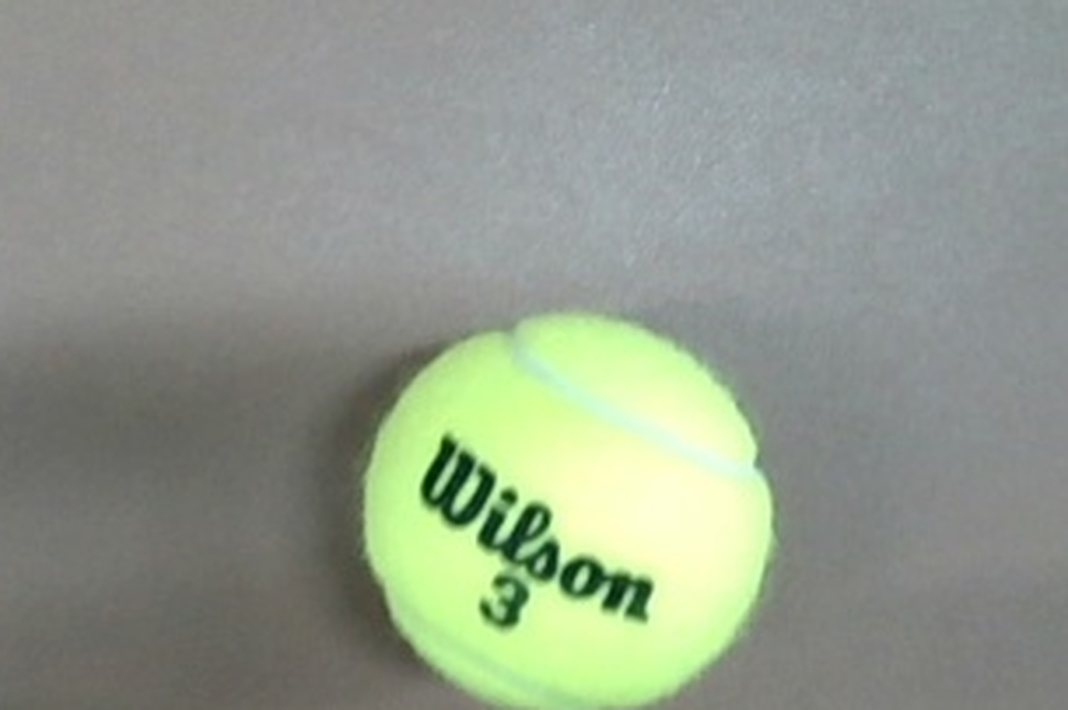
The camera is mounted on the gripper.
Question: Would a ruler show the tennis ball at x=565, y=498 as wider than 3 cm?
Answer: Yep

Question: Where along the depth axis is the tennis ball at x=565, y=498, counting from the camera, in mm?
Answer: Depth: 206 mm.

